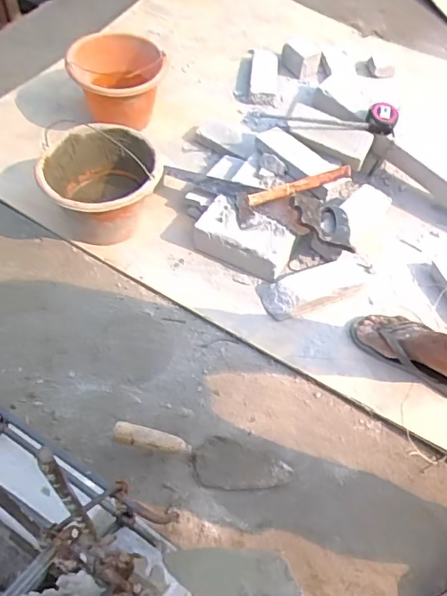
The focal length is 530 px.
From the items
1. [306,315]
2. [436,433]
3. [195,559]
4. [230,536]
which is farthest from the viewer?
[306,315]

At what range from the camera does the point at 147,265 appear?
1.190 metres

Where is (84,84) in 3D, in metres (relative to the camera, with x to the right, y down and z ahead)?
(-0.348, -0.538, 1.325)

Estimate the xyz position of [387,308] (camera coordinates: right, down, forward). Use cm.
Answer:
(35.0, 2.2, 112.9)

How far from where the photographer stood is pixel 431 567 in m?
0.852

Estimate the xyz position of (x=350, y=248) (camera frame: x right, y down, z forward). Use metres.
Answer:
(0.271, -0.105, 1.122)

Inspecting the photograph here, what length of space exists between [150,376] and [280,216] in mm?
452

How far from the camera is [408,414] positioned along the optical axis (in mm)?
988

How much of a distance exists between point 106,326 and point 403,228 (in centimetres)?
73.7

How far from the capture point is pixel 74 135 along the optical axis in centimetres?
120.5

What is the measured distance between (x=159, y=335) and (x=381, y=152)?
72.6cm

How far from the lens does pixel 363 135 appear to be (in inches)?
50.57

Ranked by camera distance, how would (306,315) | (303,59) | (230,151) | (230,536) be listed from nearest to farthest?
(230,536)
(306,315)
(230,151)
(303,59)

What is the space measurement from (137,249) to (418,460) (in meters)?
0.731

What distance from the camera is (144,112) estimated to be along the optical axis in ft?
4.686

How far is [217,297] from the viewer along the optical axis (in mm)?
1146

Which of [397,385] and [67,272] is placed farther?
[67,272]

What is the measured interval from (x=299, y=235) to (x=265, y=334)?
23.6 cm

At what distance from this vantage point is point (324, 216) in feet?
3.874

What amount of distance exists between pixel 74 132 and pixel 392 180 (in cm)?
80.8

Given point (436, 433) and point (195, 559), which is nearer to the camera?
point (195, 559)

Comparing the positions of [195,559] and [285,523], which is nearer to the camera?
[195,559]

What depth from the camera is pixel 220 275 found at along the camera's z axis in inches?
46.80
